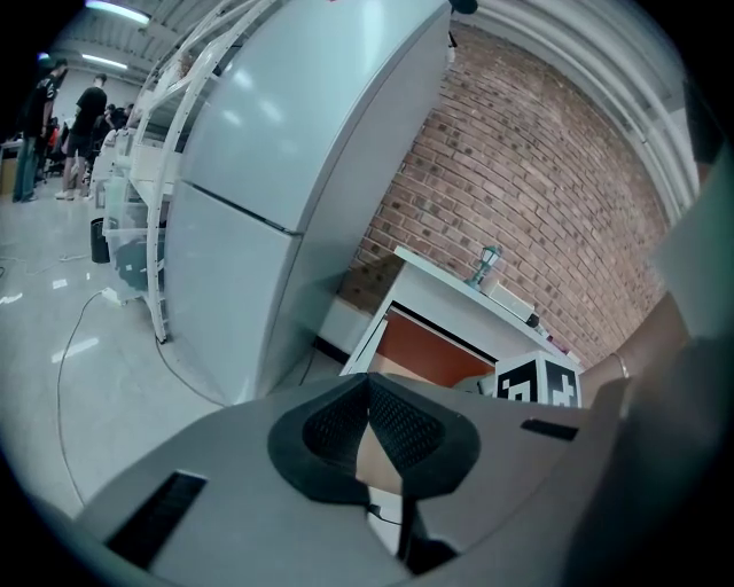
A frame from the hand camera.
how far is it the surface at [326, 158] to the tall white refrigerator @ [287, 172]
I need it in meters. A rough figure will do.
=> 0.07 meters
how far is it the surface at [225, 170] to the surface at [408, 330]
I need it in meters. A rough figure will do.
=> 0.52 meters
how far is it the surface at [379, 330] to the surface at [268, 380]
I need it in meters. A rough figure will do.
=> 0.47 meters
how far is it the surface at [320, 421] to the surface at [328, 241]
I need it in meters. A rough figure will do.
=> 0.43 meters
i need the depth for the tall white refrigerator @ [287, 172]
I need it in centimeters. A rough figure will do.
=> 24 centimeters
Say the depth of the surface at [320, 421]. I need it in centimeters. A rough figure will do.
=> 6 centimeters
